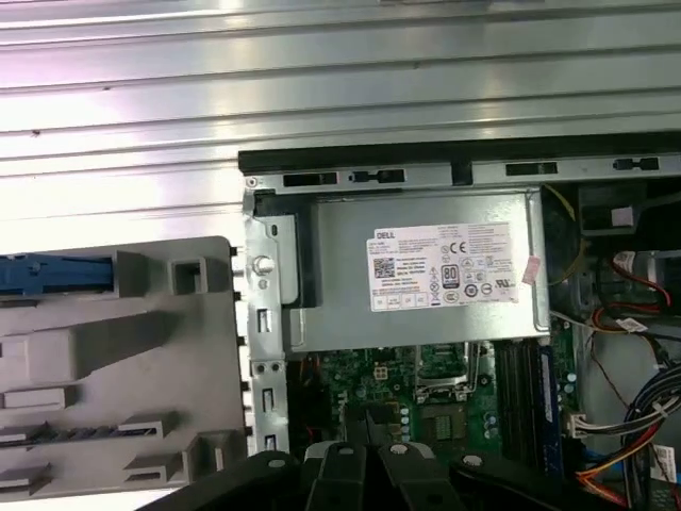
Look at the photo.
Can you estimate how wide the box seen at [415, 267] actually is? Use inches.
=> Around 3.1 inches across.
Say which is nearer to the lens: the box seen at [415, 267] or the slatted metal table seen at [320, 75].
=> Looks like the box.
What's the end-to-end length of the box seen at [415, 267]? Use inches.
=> Roughly 4.3 inches at its longest.
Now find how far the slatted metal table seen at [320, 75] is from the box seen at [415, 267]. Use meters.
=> 0.247 meters
